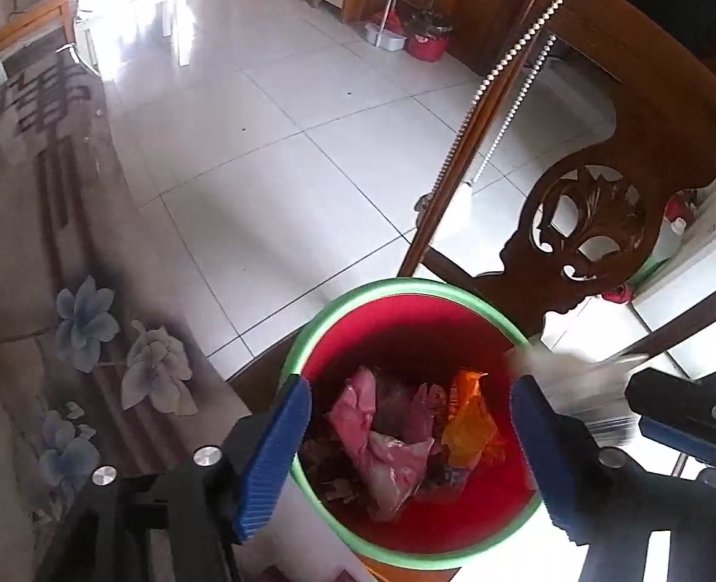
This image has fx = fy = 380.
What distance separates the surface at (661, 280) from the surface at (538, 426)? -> 143.1 cm.
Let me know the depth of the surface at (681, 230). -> 100.9 cm.
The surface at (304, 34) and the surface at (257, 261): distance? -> 150.8 cm.
